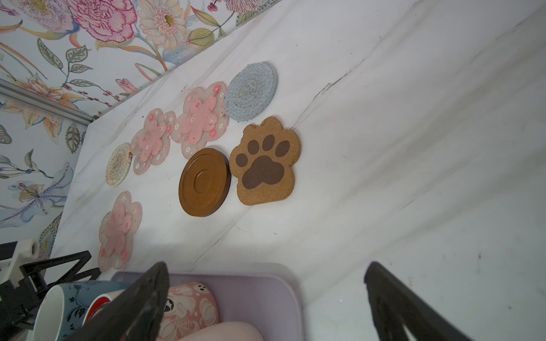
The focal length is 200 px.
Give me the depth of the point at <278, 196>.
0.268 m

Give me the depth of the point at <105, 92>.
0.611 m

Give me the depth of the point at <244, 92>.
0.343 m

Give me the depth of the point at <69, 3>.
0.384 m

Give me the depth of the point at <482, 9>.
0.215 m

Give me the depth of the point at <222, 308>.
0.266 m

